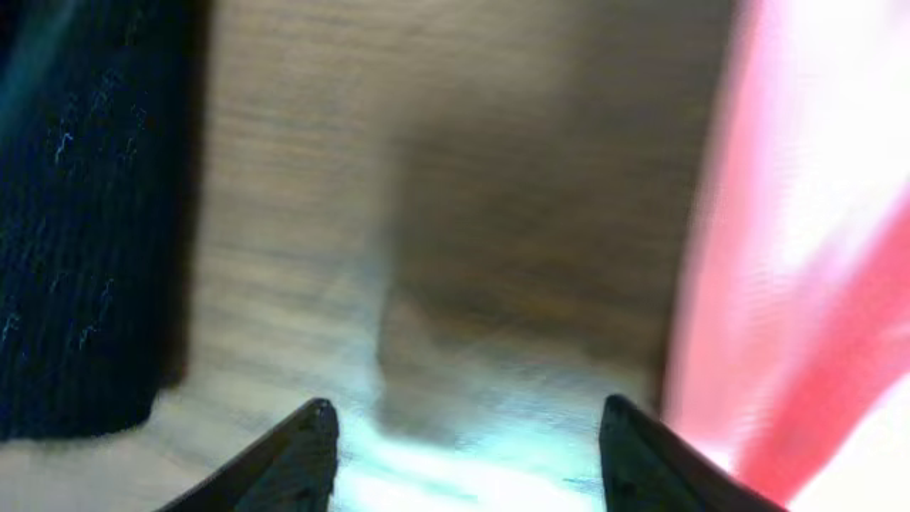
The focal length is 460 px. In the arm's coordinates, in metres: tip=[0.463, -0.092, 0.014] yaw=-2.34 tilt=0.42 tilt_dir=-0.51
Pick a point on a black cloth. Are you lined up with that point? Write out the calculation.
Black cloth: pixel (95, 56)
Spot straight below the gripper: (464, 388)
Gap right in the image ~ -0.089 m
Gap up in the image ~ 0.080 m
Image right, in the arm's axes = (cos(yaw), sin(yaw)) = (cos(-2.34), sin(-2.34)) = (-0.696, -0.718)
Image up, in the arm's axes = (-sin(yaw), cos(yaw)) = (0.718, -0.696)
Move = gap right * image right + gap up * image up = -0.089 * (-0.696, -0.718) + 0.080 * (0.718, -0.696) = (0.119, 0.008) m
Target = tip + move = (0.463, -0.092) + (0.119, 0.008) = (0.582, -0.084) m
Length of the move = sqrt(0.119**2 + 0.008**2) = 0.119 m
Lined up (within 0.02 m)? 0.119 >= 0.02, so no
